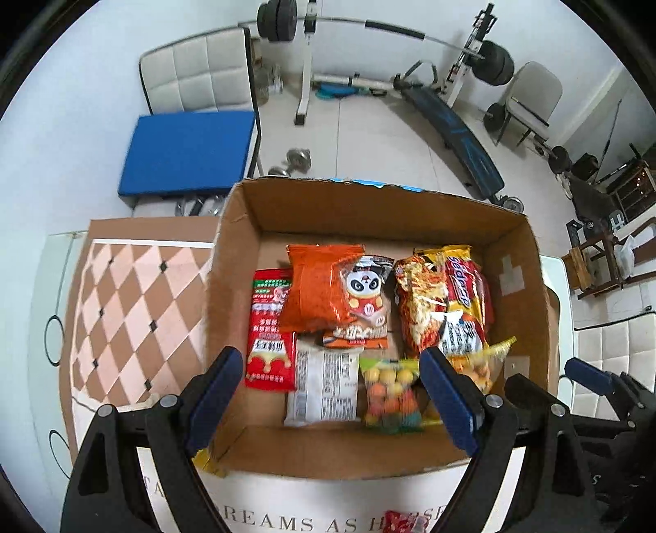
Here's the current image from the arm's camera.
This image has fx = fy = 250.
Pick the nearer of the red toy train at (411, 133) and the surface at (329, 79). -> not in frame
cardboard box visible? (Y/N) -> Y
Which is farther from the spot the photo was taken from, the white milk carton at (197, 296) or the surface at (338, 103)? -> not in view
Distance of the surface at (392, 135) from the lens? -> 1.4m
